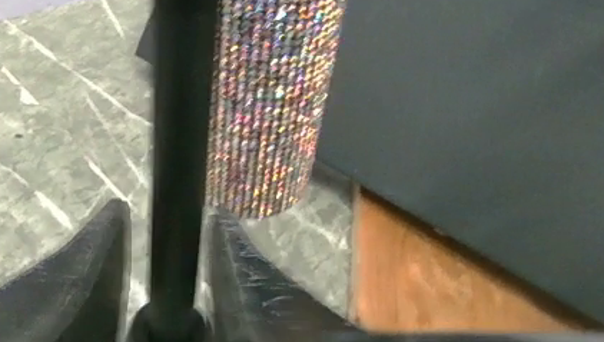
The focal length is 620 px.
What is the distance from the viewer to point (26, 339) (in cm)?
6.6

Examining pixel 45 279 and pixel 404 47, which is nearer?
pixel 45 279

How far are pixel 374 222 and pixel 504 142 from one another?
0.293 feet

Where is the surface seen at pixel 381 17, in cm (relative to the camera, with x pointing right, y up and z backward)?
(4.6, 9.2, -38.0)

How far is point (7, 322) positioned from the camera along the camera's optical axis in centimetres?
7.3

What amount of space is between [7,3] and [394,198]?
0.32m

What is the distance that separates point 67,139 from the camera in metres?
0.38

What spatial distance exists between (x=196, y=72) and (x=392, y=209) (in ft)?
1.06

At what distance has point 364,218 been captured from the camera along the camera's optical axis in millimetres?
403

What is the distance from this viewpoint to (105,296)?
0.351 feet

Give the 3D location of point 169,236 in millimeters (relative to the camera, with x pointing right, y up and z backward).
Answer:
(-25, -13, -116)

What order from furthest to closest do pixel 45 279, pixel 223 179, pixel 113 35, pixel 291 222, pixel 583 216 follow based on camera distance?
pixel 113 35 → pixel 291 222 → pixel 583 216 → pixel 223 179 → pixel 45 279

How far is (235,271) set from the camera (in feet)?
0.33

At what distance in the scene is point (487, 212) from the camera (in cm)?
38.0

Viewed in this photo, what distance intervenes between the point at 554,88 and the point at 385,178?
10.4cm

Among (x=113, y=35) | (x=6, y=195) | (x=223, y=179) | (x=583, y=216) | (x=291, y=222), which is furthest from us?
(x=113, y=35)

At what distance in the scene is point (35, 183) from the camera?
351 millimetres

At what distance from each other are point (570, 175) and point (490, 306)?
8.7 centimetres

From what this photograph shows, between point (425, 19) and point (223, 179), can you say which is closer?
point (223, 179)

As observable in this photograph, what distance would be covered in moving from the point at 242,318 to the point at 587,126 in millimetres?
322

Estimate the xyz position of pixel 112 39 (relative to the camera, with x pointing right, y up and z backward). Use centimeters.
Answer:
(-15.1, 10.5, -47.3)

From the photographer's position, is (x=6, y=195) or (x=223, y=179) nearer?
(x=223, y=179)

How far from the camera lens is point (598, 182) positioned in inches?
14.24
